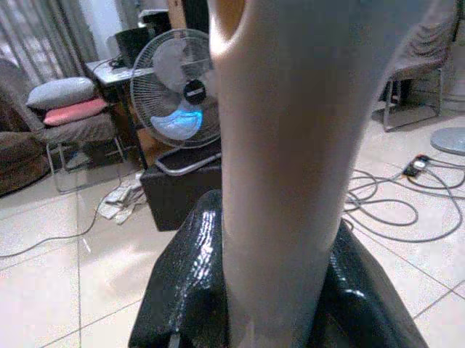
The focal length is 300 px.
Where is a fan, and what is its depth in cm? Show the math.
Position in the image: (173, 90)
Endpoints: (167, 31), (181, 175)
Size in the image = sqrt((181 - 167)**2 + (175 - 31)**2) = 145 px
True size ~ 50.1 cm
Distance = focal length * true size / size in the image = 300 * 50.1 / 145 = 103.7 cm
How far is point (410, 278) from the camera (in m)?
0.915
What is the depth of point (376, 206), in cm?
119.3
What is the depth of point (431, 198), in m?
1.201
